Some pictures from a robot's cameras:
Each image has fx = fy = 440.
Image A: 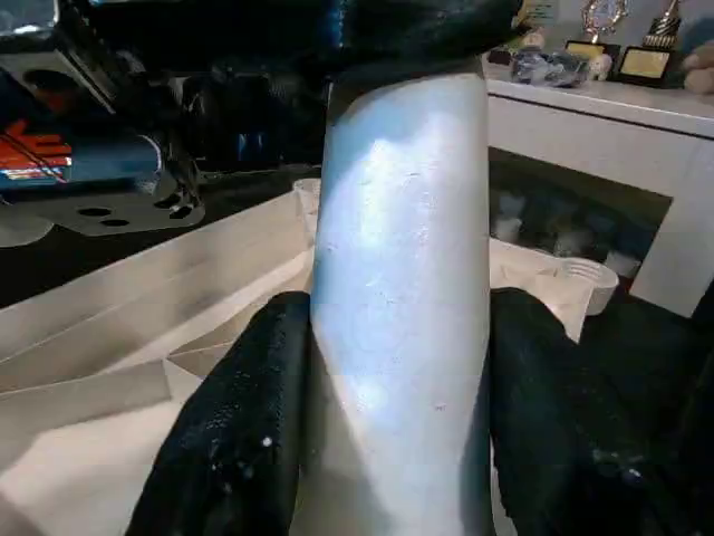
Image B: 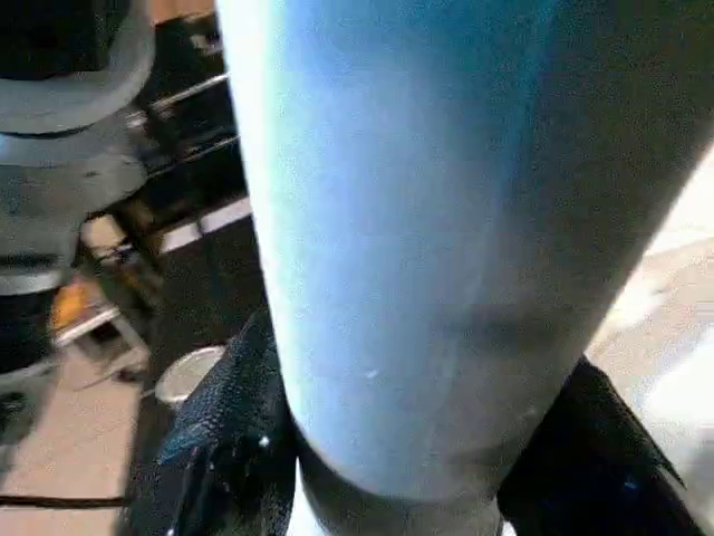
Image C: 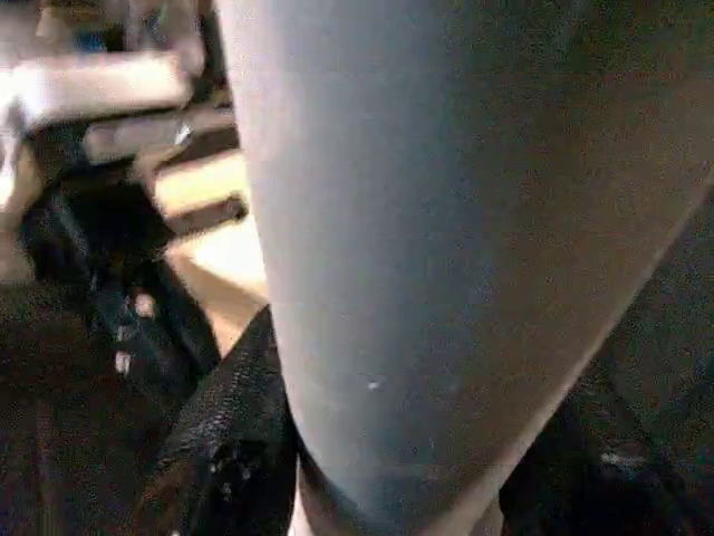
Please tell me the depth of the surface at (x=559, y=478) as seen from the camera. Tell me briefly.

Somewhere near 0.074 meters.

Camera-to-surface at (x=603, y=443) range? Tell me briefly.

Around 0.070 meters.

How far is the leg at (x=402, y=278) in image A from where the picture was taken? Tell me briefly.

The depth is 0.085 meters.

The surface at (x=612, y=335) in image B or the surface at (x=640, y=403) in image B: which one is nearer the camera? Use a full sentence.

The surface at (x=640, y=403) in image B is the nearer one.

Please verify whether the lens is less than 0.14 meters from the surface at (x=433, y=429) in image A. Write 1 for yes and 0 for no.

1

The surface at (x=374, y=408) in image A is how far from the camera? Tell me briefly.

Roughly 0.080 meters from the viewpoint.

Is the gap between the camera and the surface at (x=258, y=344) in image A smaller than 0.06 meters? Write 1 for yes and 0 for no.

0

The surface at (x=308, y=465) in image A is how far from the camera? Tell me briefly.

Estimated at 0.085 meters.

